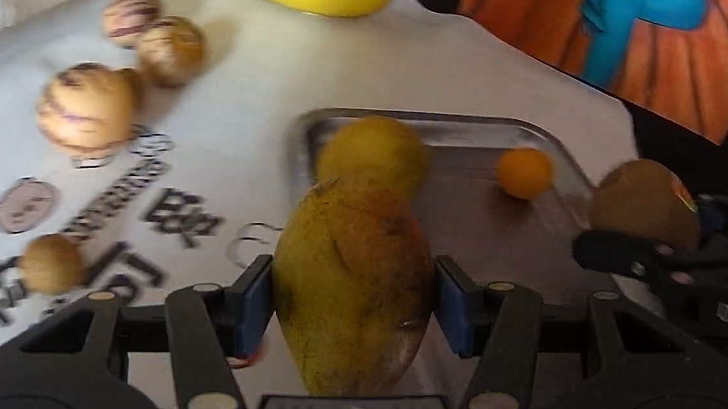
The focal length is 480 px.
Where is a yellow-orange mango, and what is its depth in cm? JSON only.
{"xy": [352, 284], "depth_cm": 11.7}
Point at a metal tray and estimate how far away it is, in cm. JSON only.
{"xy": [478, 239], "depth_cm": 26.0}
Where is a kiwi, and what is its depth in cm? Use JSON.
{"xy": [52, 263], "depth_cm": 16.1}
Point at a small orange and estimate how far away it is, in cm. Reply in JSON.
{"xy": [525, 173], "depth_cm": 28.2}
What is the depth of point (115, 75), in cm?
23.1
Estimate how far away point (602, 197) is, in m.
0.203
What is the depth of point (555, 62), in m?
0.773
